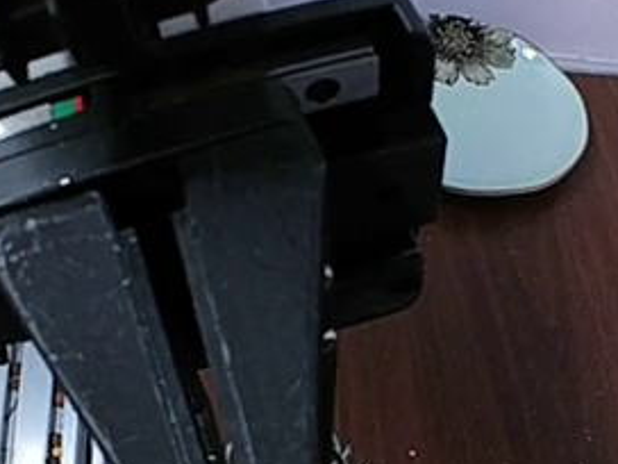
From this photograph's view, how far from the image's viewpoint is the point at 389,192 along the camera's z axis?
143 millimetres

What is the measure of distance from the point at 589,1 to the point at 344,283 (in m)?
0.618

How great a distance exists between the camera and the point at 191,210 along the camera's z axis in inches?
4.08

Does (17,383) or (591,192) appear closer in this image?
(17,383)

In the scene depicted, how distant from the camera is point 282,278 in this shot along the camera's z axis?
0.101m

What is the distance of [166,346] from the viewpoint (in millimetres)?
98

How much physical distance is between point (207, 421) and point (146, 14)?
0.174ft

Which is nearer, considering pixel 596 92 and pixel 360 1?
pixel 360 1

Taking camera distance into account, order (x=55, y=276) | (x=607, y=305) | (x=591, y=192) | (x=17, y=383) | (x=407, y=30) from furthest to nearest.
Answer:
1. (x=591, y=192)
2. (x=607, y=305)
3. (x=17, y=383)
4. (x=407, y=30)
5. (x=55, y=276)

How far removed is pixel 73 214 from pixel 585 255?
0.481m

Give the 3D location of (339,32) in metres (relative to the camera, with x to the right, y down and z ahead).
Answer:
(0.005, -0.033, 0.125)

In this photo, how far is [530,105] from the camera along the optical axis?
1.950ft

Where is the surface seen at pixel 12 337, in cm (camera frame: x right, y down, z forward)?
(-5.8, 2.0, 14.2)

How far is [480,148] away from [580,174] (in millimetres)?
83

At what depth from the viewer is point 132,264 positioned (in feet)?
0.333

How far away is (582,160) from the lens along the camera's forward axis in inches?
22.87

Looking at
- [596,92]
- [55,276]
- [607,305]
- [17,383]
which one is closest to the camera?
[55,276]

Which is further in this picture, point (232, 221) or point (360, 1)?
point (360, 1)

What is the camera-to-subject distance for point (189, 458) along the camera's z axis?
9.4 cm

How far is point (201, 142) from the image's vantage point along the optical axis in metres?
0.107

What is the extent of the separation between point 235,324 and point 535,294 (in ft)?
1.432

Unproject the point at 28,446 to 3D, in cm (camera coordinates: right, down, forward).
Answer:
(-16.4, 12.2, 41.6)

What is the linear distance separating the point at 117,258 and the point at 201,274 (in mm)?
12
